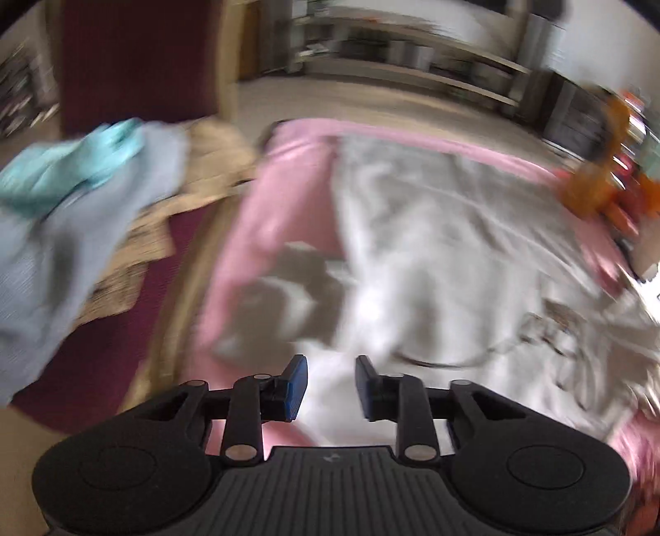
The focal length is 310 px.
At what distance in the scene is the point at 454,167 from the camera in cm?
47.1

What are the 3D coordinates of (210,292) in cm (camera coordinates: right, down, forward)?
(-11.9, 0.2, 28.2)

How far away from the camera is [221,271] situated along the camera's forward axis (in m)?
0.30

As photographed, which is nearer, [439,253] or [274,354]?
[274,354]

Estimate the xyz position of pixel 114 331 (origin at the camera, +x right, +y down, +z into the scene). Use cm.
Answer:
(-16.6, 3.1, 19.0)

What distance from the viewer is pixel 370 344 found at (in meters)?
0.26

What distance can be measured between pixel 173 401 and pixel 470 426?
0.281 feet

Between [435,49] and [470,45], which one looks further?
[435,49]

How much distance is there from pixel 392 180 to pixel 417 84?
215.2 cm

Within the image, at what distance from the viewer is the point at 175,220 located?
263 mm

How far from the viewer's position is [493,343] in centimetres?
27.0

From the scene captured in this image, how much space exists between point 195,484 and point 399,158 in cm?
50.9

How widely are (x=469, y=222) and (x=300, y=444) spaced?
13.42 inches

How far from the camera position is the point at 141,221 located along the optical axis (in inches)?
7.93

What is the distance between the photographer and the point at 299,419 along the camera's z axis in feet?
0.71

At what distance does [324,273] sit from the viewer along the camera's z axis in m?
0.29

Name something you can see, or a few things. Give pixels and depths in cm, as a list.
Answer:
- light grey T-shirt (446, 248): 34.3 cm
- pink blanket (264, 215): 35.4 cm
